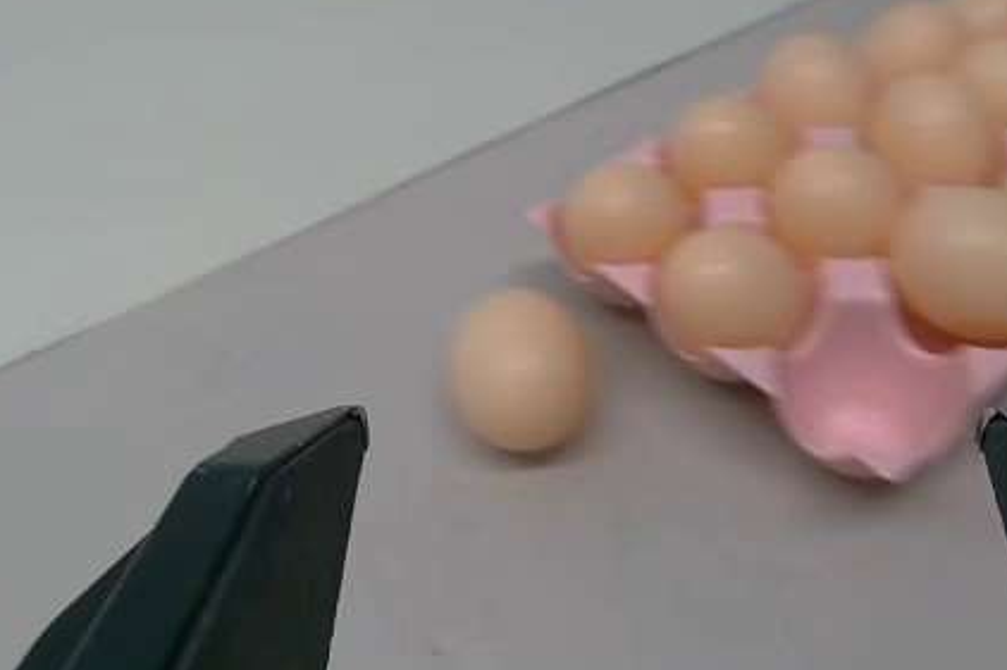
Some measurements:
Does the loose egg measure wider than 9 cm across? Write 1 for yes and 0 for no. 0
camera to the loose egg distance pls
Answer in centimeters. 23.5
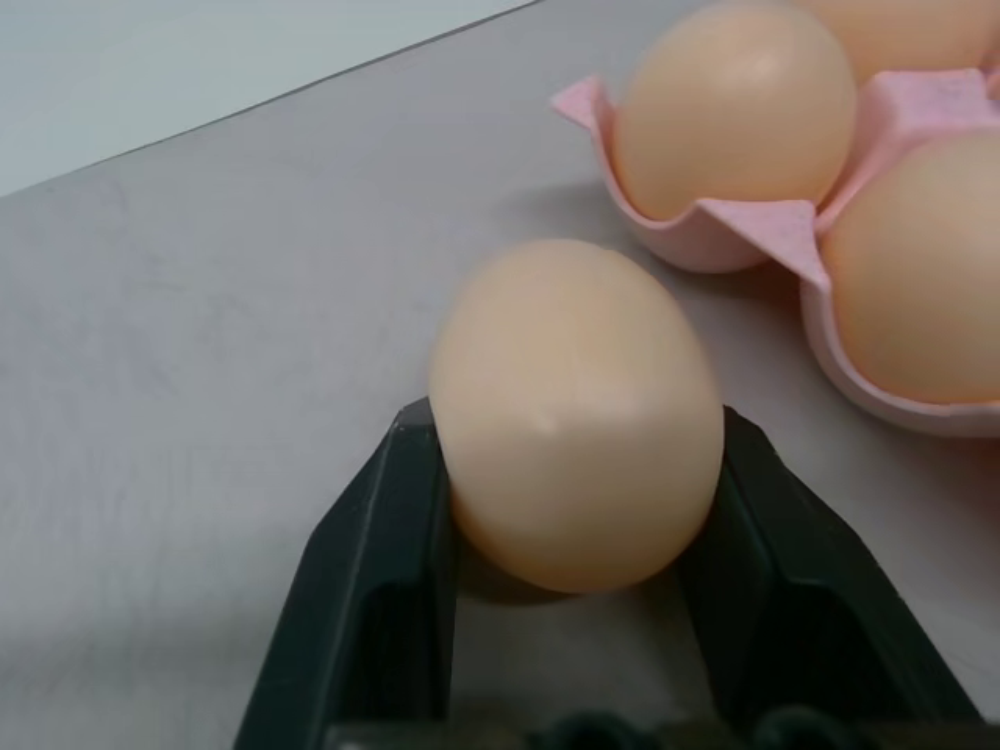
Does the egg measure wider than 6.9 cm across? Write 1 for yes and 0 for no. 0
camera to the egg distance pls
Answer in centimeters. 6.5
